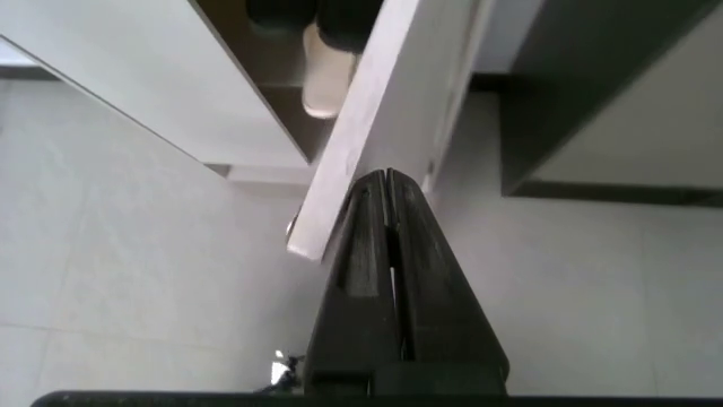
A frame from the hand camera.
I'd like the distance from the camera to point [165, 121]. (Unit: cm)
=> 70.5 centimeters
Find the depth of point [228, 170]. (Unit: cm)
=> 109.7 centimeters
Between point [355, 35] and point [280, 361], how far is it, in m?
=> 0.900 meters
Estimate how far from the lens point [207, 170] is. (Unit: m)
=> 1.137 meters
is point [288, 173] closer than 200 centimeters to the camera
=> yes
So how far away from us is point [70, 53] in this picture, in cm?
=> 50.4 centimeters
